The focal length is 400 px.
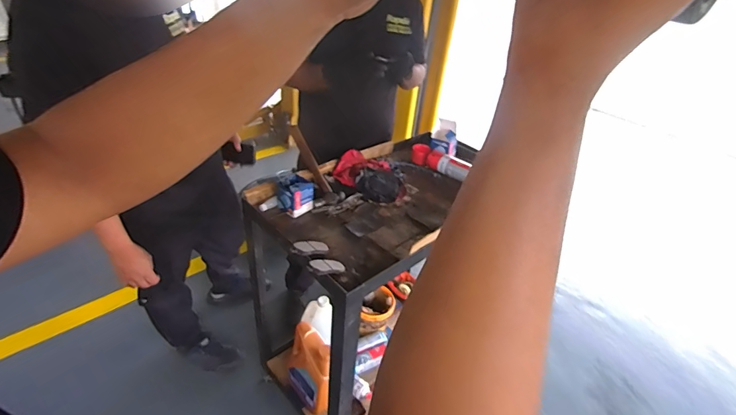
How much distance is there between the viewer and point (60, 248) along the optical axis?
5.516 ft

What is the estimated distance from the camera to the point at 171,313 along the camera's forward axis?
1.334 metres

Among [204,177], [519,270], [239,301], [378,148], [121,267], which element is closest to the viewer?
[519,270]

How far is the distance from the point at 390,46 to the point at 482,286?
1201 mm

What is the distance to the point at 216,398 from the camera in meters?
1.459

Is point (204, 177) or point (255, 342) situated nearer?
point (204, 177)

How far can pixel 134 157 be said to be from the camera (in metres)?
0.303

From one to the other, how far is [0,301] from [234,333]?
0.925 m

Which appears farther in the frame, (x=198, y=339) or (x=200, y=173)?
(x=198, y=339)

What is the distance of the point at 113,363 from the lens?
1.541 meters

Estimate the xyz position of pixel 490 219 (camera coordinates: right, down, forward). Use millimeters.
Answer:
(63, 6, 206)

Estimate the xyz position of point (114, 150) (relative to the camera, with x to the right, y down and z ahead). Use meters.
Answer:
(-0.186, -0.042, 0.294)

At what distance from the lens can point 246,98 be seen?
302 mm

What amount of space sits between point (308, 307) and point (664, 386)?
57.21 inches

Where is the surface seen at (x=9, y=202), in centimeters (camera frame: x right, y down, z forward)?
(-24.9, -0.3, 27.9)

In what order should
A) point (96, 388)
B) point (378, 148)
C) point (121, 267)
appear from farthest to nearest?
point (96, 388) > point (378, 148) > point (121, 267)

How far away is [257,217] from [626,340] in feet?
5.419

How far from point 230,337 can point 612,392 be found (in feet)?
5.077

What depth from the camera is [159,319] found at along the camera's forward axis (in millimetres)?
1329

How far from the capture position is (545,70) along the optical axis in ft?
0.608

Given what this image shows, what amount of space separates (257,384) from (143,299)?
525 millimetres

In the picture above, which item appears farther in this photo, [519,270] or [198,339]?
[198,339]

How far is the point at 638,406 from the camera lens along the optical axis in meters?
1.548
